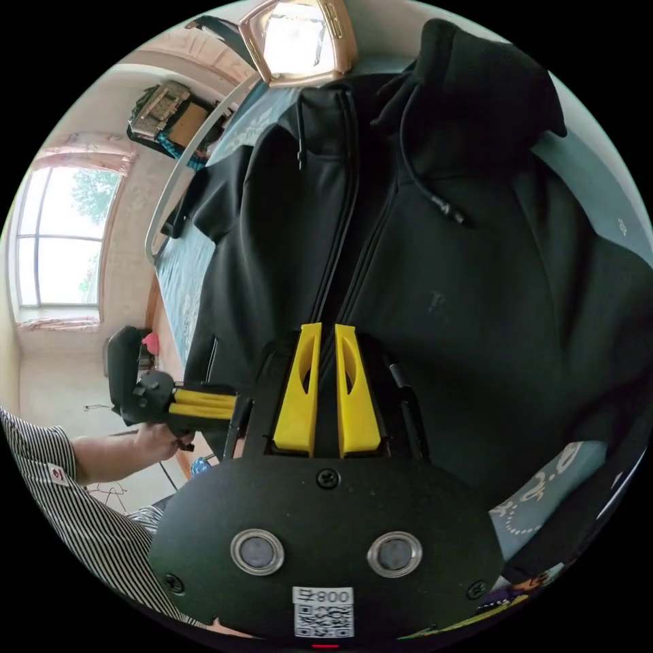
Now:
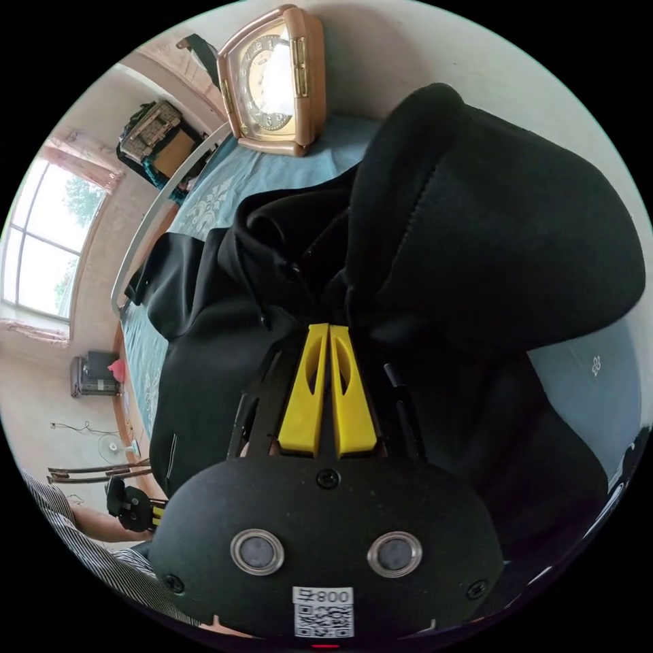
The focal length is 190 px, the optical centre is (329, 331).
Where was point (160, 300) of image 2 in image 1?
[207, 209]
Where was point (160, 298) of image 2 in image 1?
[206, 208]
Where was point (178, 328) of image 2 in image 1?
[227, 225]
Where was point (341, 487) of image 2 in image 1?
on the gripper
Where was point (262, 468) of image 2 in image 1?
on the gripper
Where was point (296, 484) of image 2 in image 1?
on the gripper
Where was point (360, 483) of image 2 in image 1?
on the gripper
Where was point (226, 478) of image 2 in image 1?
on the gripper
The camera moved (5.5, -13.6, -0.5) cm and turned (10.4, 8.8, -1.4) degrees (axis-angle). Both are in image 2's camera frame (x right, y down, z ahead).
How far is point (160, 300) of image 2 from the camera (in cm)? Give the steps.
Match in image 1: (207, 209)
Lens distortion: too large to triangulate
Estimated depth ≈ 30.3 cm
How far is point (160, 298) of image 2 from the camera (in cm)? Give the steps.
Match in image 1: (206, 208)
Lens distortion: too large to triangulate
Estimated depth ≈ 30.4 cm
